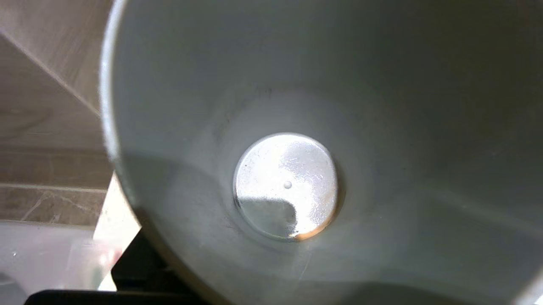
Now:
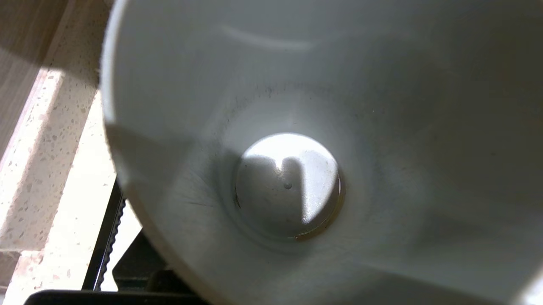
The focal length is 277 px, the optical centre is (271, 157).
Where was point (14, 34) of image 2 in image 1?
out of view
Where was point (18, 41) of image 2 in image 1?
out of view
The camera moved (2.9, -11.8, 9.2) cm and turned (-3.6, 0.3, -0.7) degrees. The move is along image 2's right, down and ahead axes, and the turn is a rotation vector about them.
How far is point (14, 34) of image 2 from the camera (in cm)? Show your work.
In image 1: out of view, so can't triangulate
Depth ≈ 19.8 cm
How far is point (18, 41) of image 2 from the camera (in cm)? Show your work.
In image 1: out of view, so can't triangulate
Depth ≈ 20.1 cm
